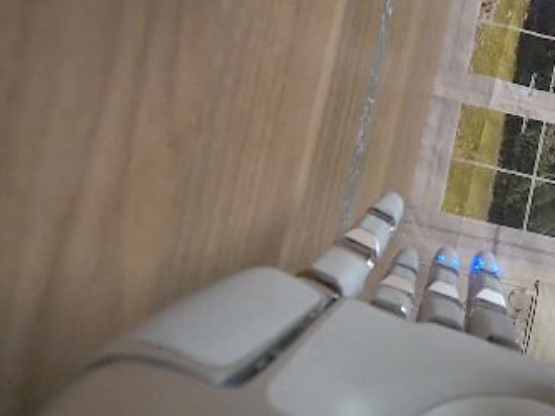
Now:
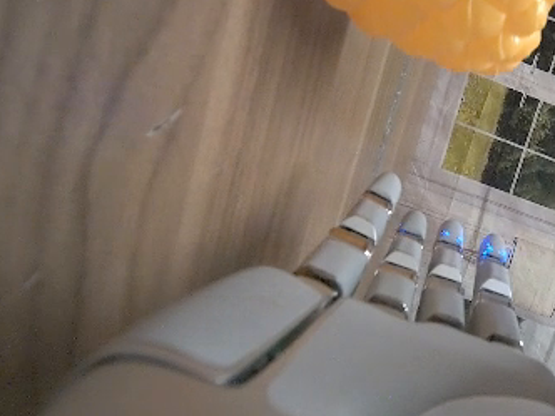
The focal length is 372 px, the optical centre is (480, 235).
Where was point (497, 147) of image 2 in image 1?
[502, 180]
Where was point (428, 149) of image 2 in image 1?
[424, 192]
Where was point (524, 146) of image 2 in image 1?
[532, 174]
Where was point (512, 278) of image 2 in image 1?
[538, 331]
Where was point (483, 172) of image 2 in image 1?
[490, 210]
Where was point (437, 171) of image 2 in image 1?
[436, 215]
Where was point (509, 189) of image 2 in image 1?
[521, 225]
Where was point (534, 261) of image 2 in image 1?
out of view
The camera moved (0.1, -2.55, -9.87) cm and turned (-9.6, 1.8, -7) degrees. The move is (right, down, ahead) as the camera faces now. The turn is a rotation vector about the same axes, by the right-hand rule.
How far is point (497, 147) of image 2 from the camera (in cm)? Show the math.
Match in image 1: (502, 180)
Lens distortion: small, but non-square pixels can throw off triangulation
Depth by eye ~ 63.2 cm
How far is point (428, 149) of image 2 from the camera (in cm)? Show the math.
Match in image 1: (424, 192)
Lens distortion: small, but non-square pixels can throw off triangulation
Depth by eye ~ 62.7 cm
